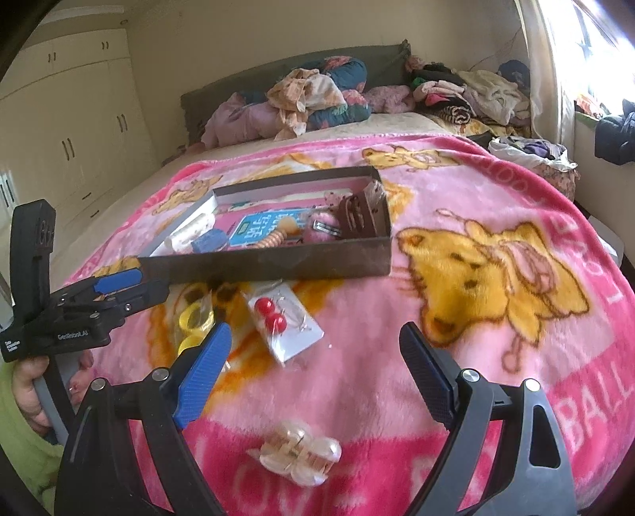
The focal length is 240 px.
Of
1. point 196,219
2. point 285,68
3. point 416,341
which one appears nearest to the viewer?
point 416,341

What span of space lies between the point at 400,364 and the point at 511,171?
15.90 inches

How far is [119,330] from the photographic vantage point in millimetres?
218

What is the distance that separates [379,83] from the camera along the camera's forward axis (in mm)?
1482

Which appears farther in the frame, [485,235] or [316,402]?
[485,235]

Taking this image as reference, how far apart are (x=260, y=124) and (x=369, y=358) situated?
52.53 inches

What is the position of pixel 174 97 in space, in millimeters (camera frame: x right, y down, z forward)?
(-1538, -1779, 1887)

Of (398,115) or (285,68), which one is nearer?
(398,115)

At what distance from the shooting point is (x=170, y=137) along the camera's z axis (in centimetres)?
218.8

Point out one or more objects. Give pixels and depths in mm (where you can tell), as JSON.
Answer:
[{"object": "box", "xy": [278, 260], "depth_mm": 215}, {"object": "clear hair clip", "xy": [300, 453]}, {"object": "card", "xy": [284, 326], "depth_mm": 181}]

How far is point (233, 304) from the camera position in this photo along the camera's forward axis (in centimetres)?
22.1

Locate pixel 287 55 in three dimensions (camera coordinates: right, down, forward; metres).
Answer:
(-0.249, -1.847, 1.611)

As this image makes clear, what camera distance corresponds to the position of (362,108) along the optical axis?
41.81 inches

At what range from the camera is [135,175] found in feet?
6.834

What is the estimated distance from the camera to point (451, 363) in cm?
7.5

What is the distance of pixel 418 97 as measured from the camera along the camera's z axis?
127.0 centimetres

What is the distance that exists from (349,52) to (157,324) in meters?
2.200

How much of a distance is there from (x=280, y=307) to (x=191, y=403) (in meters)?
0.133
